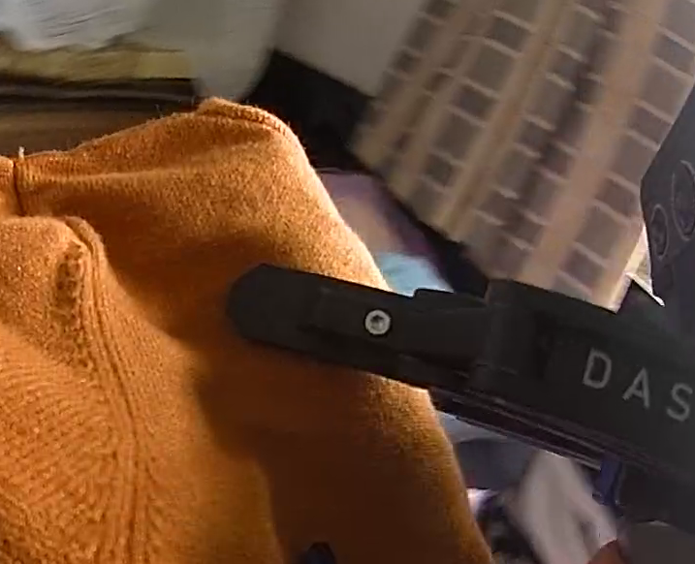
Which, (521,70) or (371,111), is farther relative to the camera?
(371,111)

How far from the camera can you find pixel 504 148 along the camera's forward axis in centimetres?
61.8

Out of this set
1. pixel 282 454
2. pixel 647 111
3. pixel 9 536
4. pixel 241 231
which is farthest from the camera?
pixel 647 111

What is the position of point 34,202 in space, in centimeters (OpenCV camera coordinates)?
(-7.5, -2.3, 13.3)

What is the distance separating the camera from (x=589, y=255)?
23.79 inches

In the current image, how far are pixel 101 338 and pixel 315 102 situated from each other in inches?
30.80

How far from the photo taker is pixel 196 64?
709mm

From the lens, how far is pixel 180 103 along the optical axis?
2.376 ft

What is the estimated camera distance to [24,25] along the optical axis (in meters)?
0.484

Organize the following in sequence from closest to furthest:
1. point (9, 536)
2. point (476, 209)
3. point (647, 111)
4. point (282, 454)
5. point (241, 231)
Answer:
point (9, 536) → point (282, 454) → point (241, 231) → point (647, 111) → point (476, 209)

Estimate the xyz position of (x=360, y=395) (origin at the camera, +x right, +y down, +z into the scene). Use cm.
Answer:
(0.3, 2.3, 12.1)

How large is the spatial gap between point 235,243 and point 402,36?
71.3 centimetres

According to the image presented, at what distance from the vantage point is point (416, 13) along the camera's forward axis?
29.35 inches

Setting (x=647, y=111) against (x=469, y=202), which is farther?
(x=469, y=202)

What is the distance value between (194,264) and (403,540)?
78mm

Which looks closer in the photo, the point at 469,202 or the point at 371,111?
the point at 469,202

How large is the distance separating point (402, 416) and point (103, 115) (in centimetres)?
63.4

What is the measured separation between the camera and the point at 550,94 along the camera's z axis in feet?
1.928

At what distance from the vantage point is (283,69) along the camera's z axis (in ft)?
2.795

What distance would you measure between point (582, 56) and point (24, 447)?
0.633m

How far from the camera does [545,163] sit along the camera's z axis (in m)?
0.619

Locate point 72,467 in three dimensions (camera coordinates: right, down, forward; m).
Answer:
(-0.042, 0.028, 0.082)
